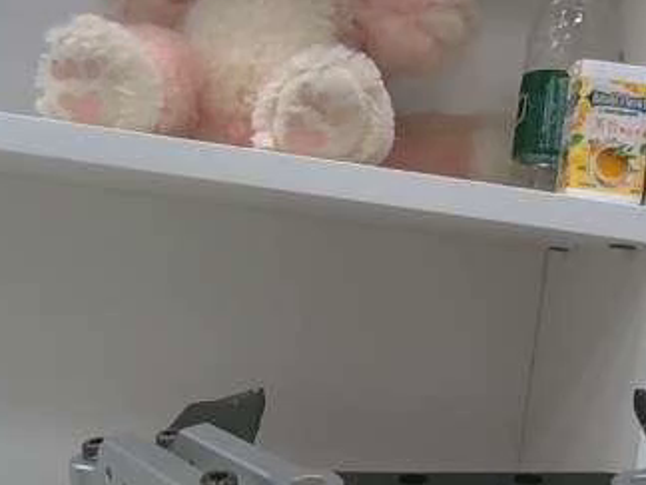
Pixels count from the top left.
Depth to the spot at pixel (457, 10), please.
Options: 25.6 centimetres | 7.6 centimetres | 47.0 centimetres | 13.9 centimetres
47.0 centimetres
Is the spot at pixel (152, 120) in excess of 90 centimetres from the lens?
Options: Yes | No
No
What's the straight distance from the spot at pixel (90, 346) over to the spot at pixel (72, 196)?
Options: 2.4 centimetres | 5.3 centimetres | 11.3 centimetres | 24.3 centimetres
11.3 centimetres
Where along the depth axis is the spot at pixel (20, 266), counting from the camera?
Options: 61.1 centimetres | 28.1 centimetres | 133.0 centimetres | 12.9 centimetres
61.1 centimetres
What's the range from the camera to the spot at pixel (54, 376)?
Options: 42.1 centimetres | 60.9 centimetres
60.9 centimetres
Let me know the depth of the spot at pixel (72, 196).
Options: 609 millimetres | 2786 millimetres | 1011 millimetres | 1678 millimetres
609 millimetres
